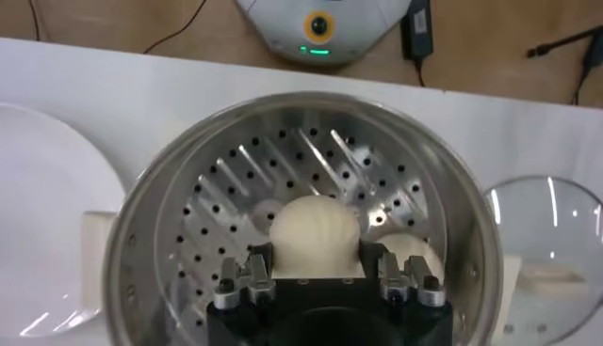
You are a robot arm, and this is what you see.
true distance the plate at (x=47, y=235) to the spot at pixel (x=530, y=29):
156.1 centimeters
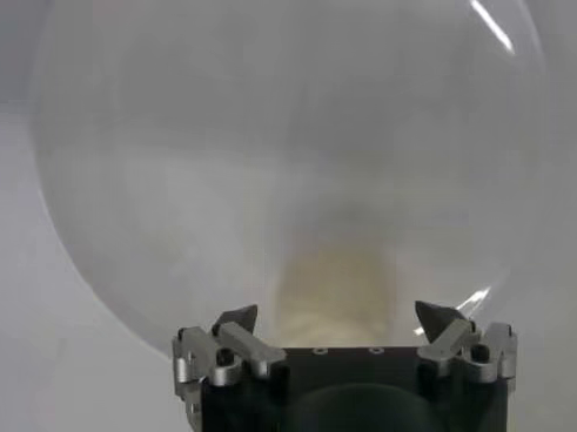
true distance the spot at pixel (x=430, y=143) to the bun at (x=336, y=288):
11.7 centimeters
